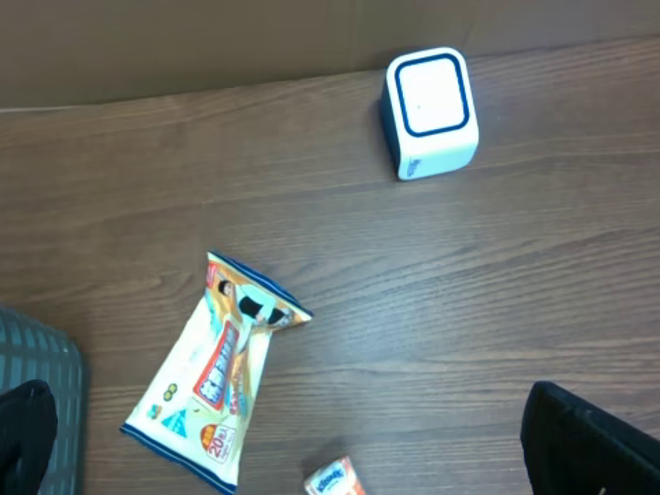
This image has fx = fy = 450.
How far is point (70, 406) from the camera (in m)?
0.445
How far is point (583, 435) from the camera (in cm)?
7.1
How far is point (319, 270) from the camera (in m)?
0.527
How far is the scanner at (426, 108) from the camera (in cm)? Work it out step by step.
Real size ≈ 14.0 cm
Opposite edges: (415, 53), (440, 174)
Size in pixels = √((440 - 415)² + (174 - 53)²) = 124 px
Depth = focal length × real size / size in pixels = 450 × 14.0 / 124 = 50.8 cm
